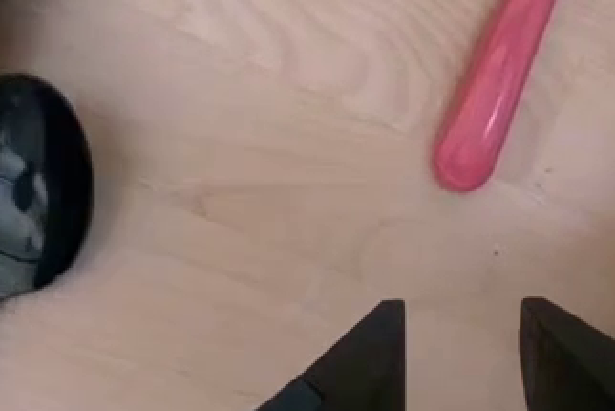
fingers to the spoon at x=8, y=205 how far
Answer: 0.119 metres
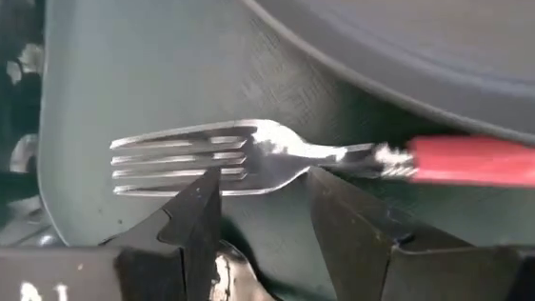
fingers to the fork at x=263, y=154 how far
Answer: 0.012 metres
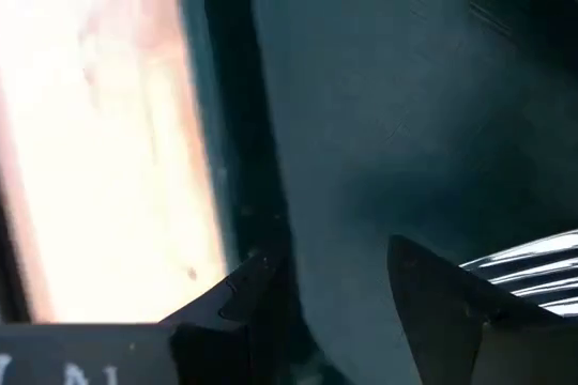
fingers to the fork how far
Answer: 0.072 metres
